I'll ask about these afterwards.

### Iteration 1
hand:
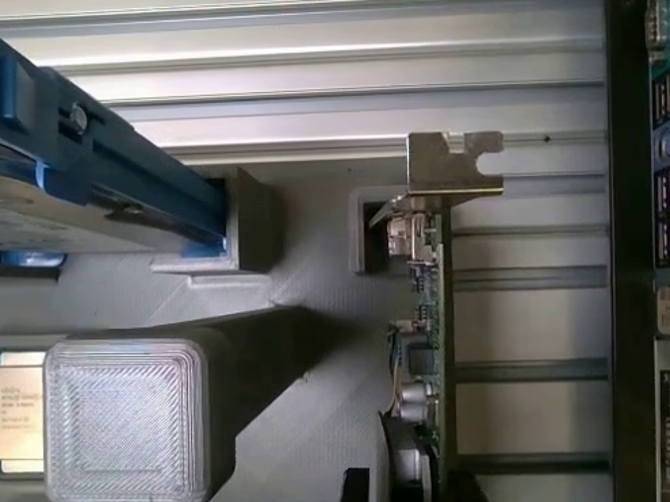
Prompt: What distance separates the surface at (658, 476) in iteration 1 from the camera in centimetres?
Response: 19.3 cm.


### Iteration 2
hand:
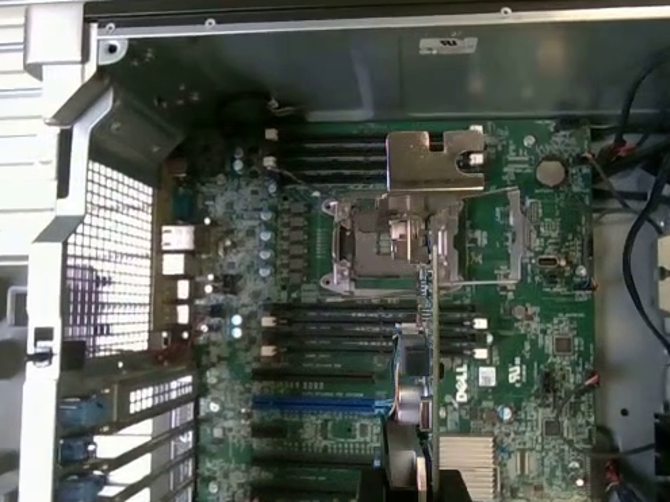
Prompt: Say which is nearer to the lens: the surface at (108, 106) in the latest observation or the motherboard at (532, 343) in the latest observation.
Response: The surface at (108, 106) in the latest observation.

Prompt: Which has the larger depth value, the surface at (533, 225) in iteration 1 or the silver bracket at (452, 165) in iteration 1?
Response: The surface at (533, 225) in iteration 1.

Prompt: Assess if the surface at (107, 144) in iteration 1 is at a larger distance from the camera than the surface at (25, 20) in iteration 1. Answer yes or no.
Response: No.

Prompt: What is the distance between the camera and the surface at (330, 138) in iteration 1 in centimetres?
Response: 23.6 cm.

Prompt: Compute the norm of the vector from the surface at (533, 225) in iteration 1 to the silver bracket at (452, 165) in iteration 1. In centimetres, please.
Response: 13.7 cm.

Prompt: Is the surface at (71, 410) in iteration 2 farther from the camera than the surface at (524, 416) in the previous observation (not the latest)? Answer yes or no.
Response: Yes.

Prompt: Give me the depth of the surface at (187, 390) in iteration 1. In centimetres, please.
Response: 8.6 cm.

